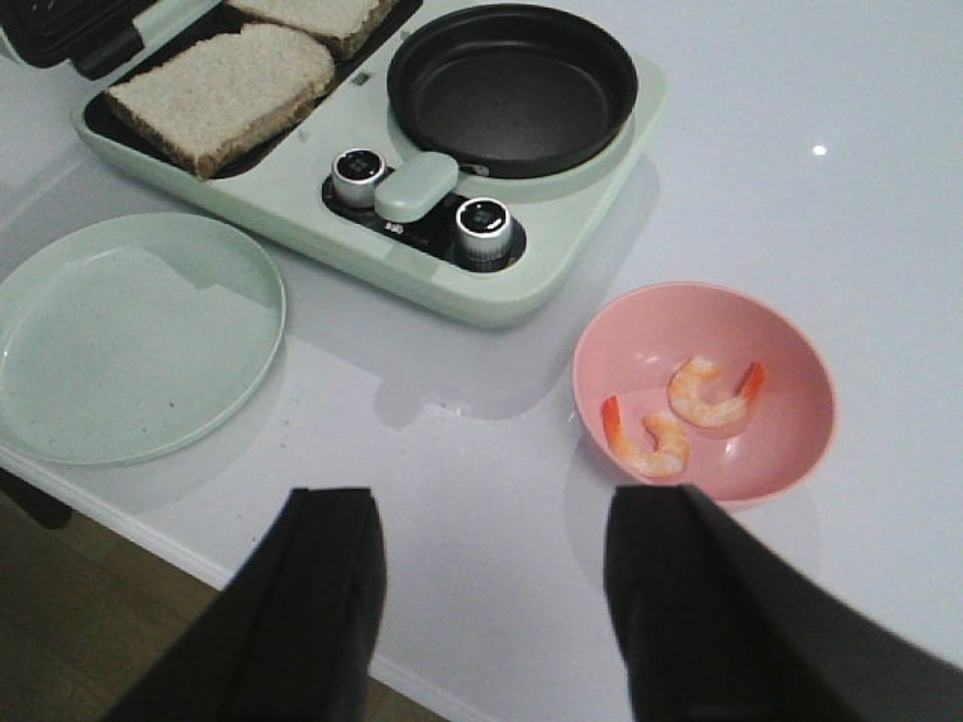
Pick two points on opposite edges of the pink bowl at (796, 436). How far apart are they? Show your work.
Actual size: about 13.2 cm
Edge pixels: (575, 356), (834, 425)
Size in pixels = sqrt((834 - 575)^2 + (425 - 356)^2) = 268 px
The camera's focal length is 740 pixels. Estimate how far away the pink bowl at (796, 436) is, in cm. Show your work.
Depth = focal length * actual size / size in pixels = 740 * 13.2 / 268 = 36.4 cm
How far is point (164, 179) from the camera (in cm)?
48.5
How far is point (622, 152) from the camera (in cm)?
47.7
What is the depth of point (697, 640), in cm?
7.9
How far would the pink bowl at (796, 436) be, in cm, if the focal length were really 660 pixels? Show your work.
Depth = focal length * actual size / size in pixels = 660 * 13.2 / 268 = 32.5 cm
